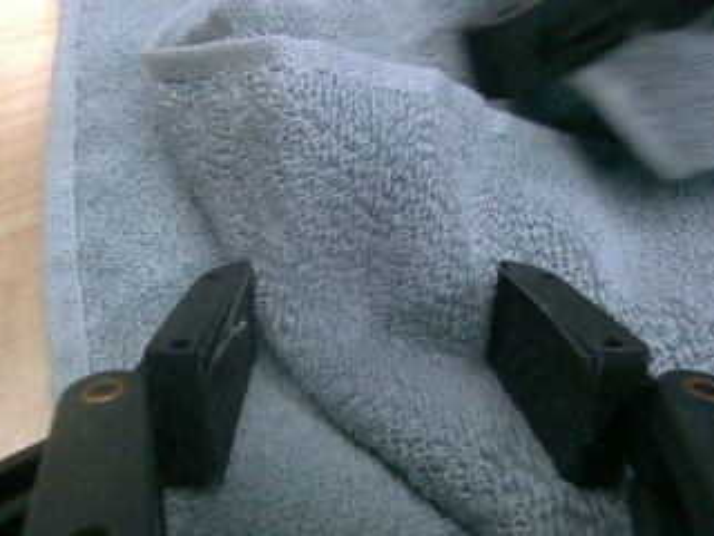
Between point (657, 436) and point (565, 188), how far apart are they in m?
0.07

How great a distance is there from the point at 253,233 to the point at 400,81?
0.04m

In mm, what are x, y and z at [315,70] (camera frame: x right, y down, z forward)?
(-8, -38, 91)

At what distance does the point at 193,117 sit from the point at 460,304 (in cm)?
6.5

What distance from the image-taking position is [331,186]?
9.0 centimetres

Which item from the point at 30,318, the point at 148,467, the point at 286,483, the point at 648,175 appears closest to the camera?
the point at 148,467

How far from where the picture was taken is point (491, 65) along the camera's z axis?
4.01 inches

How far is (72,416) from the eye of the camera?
5.8cm

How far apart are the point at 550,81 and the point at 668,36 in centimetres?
2.4

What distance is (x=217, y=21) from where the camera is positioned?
0.11 meters

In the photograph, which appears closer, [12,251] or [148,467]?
[148,467]

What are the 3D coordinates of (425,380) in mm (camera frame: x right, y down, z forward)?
(12, 20, 88)

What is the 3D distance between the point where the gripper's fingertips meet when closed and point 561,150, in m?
0.06

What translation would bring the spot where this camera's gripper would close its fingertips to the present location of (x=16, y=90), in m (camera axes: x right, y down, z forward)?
(-0.095, -0.054, 0.011)

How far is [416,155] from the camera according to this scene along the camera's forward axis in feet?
0.30

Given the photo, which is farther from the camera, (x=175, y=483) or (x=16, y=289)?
(x=16, y=289)

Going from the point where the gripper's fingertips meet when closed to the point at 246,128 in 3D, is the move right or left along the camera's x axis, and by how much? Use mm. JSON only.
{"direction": "left", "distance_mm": 25}

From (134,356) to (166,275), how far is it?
0.02 meters

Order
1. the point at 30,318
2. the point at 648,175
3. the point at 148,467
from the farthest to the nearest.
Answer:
the point at 648,175 > the point at 30,318 > the point at 148,467

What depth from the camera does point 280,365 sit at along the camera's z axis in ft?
0.29

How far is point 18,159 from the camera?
0.12 m

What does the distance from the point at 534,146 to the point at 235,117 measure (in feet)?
0.24

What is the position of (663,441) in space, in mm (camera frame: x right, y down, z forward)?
(38, 22, 63)

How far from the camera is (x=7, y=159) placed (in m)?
0.11

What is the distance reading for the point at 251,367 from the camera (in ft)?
0.29

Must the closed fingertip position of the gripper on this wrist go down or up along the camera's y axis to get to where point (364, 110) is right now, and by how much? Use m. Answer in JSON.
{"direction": "up", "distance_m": 0.036}

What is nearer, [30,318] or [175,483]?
[175,483]
